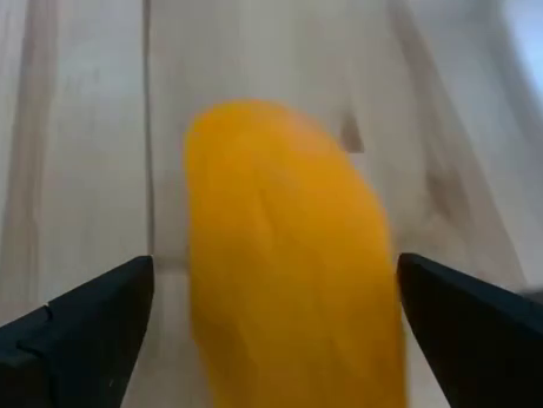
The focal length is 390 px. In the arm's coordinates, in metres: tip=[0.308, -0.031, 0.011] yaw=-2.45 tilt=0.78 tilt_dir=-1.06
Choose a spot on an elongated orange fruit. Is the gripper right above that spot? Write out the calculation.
Elongated orange fruit: at (286, 271)
Spot straight below the gripper: (286, 275)
Gap right in the picture ≈ -0.006 m
Gap up in the picture ≈ -0.004 m
Picture right, in the arm's axes = (cos(yaw), sin(yaw)) = (cos(-2.45), sin(-2.45)) = (-0.770, -0.638)
Picture up, in the arm's axes = (-sin(yaw), cos(yaw)) = (0.638, -0.770)
Move = gap right × picture right + gap up × picture up = -0.006 × (-0.770, -0.638) + (-0.004) × (0.638, -0.770) = (0.002, 0.007) m
Goal = tip + move = (0.308, -0.031) + (0.002, 0.007) = (0.310, -0.024) m
Length of the move = √(0.002² + 0.007²) = 0.007 m
Lined up (within 0.02 m)? 0.007 < 0.02, so yes
